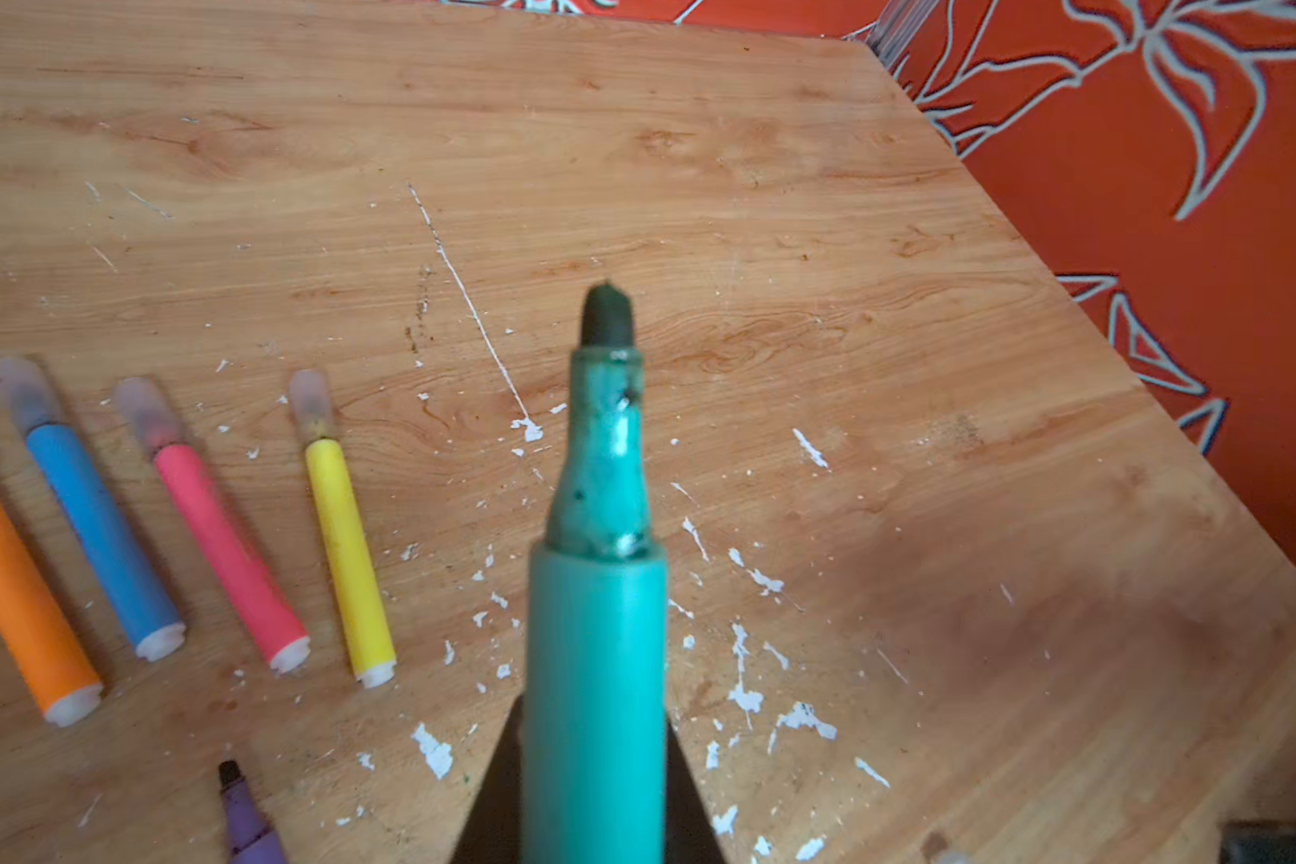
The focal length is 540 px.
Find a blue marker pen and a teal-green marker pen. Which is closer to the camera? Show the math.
Blue marker pen: pixel (100, 535), depth ≈ 20.2 cm
Teal-green marker pen: pixel (596, 701), depth ≈ 5.1 cm
Comparison: 5.1 < 20.2
Answer: teal-green marker pen
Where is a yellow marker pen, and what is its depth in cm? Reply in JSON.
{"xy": [347, 551], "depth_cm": 22.3}
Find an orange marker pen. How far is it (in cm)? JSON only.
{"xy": [12, 593], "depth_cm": 18.7}
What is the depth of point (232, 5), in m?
0.370
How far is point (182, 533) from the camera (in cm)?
22.0
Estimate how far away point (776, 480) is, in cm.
31.3
